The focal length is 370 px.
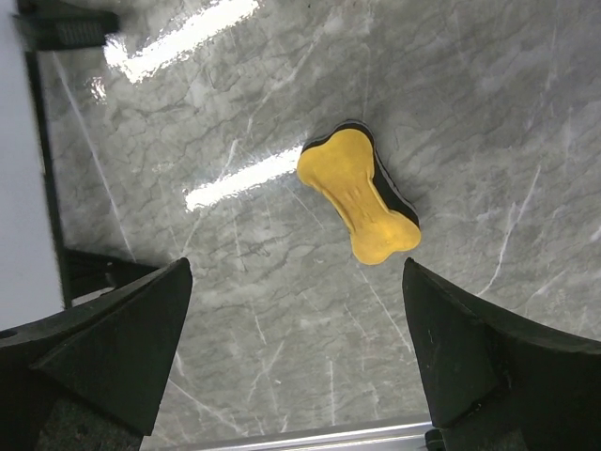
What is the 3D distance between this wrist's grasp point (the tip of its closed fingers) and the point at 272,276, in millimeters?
94

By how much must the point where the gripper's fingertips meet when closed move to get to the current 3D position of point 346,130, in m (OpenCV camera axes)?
(0.022, -0.060, 0.014)

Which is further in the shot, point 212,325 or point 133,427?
point 212,325

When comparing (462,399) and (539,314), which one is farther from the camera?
(539,314)

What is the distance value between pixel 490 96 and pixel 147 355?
0.172m

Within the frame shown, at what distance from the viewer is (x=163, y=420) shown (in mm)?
366

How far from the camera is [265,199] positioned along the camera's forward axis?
209 mm

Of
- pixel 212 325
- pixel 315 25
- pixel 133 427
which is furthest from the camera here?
pixel 212 325

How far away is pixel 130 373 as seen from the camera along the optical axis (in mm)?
100

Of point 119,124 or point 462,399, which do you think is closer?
point 462,399

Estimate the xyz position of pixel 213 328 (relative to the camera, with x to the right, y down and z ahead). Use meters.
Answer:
(-0.071, 0.079, 0.277)

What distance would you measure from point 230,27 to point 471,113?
0.382 feet

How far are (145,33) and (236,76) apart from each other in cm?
4.5

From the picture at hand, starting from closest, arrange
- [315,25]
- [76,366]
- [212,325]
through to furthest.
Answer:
1. [76,366]
2. [315,25]
3. [212,325]

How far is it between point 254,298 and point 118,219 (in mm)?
101

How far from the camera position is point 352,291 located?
0.786ft

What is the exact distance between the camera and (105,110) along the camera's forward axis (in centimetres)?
19.1

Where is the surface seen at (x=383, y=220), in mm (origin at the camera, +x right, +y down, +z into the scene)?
(38, -2, 186)

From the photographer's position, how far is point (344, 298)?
24.4 cm

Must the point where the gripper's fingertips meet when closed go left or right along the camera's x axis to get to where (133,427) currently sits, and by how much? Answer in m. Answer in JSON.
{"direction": "left", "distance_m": 0.044}

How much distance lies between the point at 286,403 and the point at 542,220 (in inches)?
9.79

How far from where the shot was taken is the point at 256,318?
26.5 centimetres

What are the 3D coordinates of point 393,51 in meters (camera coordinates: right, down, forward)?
(0.038, -0.075, 0.160)

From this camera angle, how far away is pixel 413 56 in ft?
0.527

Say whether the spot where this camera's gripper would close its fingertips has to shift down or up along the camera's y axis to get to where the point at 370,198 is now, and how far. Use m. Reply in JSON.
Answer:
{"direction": "up", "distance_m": 0.031}

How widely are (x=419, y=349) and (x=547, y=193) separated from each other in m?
0.120

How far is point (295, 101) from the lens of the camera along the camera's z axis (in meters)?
0.177
